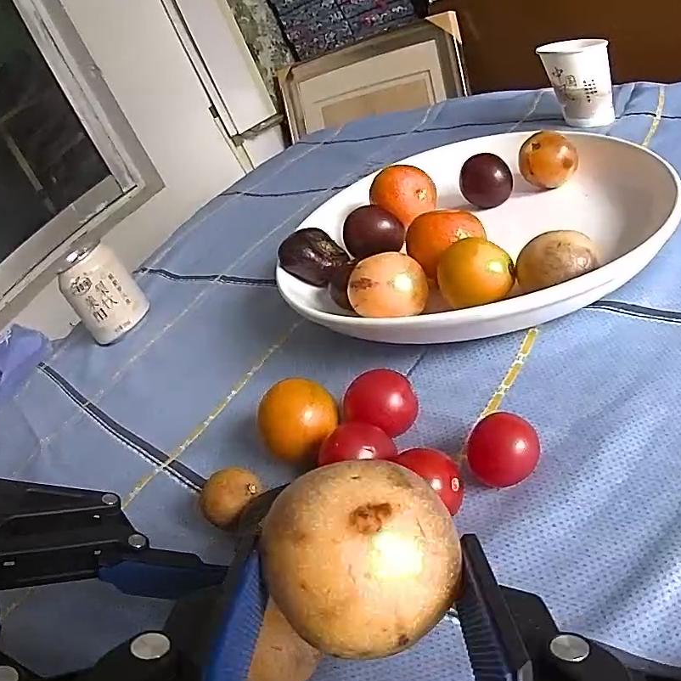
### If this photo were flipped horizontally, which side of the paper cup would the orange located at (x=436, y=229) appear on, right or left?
right

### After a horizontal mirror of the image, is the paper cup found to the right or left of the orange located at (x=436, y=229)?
left

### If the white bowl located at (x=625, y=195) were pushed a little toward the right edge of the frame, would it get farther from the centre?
yes

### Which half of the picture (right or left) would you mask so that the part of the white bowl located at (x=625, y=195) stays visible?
left

